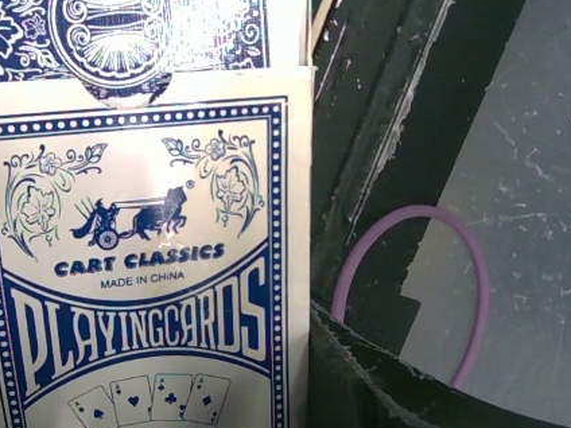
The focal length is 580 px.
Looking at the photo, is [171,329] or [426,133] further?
[426,133]

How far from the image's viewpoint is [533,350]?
0.437 m

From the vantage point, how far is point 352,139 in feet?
1.185

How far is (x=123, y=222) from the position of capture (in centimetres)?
9.5

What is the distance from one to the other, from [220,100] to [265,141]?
0.036 feet

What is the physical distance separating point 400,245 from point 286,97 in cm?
29.6

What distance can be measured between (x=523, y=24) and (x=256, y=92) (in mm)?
333

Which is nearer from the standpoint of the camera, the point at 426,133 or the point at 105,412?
the point at 105,412

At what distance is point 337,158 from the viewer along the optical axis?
0.361 meters

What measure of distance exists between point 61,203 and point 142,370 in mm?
33

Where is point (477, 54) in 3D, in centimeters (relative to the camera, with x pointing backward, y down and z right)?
(-37.4, -9.7, 11.5)

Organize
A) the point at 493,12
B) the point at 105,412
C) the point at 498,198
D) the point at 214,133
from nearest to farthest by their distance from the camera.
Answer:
the point at 105,412, the point at 214,133, the point at 493,12, the point at 498,198

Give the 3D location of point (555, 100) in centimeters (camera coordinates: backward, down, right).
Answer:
(-39.9, -7.3, 16.9)

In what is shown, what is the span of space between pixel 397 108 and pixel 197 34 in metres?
0.287

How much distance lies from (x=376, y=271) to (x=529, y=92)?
14.8 cm

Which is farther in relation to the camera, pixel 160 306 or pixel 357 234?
pixel 357 234

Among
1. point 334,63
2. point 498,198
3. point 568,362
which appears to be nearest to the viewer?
point 334,63

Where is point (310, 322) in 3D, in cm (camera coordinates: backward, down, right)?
(-11.9, 2.2, 0.5)

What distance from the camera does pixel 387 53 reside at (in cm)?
35.8

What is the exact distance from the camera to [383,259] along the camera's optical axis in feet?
1.255

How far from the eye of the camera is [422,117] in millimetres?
371

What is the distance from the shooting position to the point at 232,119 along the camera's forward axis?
0.319 feet

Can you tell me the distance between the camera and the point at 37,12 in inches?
3.24
